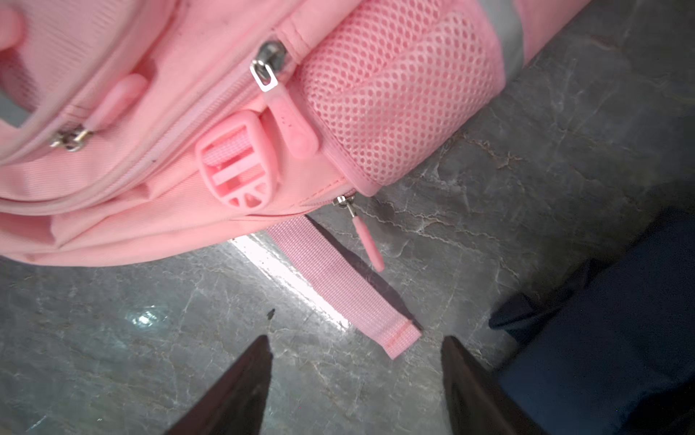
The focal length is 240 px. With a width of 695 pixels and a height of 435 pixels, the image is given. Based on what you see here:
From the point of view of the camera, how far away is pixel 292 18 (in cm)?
8.7

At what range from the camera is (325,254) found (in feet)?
0.50

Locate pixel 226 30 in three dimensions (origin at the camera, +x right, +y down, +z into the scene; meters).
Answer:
(-0.049, -0.067, 0.096)

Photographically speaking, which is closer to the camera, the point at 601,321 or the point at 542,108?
the point at 601,321

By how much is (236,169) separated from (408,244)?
0.331 feet

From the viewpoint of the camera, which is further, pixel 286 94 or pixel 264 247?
pixel 264 247

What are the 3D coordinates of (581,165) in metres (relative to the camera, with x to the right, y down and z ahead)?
(0.125, -0.024, 0.131)

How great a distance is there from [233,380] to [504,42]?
0.14m

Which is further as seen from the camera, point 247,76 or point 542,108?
point 542,108

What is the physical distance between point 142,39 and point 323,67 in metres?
0.07

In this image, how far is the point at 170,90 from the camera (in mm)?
102

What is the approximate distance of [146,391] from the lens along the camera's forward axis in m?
0.19

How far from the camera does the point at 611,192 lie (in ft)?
0.43

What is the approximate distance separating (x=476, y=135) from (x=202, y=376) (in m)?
0.24

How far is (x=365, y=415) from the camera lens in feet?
0.57

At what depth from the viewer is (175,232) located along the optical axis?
13.0cm

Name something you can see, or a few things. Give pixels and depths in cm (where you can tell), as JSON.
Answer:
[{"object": "mesh pocket", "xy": [395, 94]}, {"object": "pink strap", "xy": [338, 286], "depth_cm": 15.6}]

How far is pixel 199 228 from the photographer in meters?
0.13
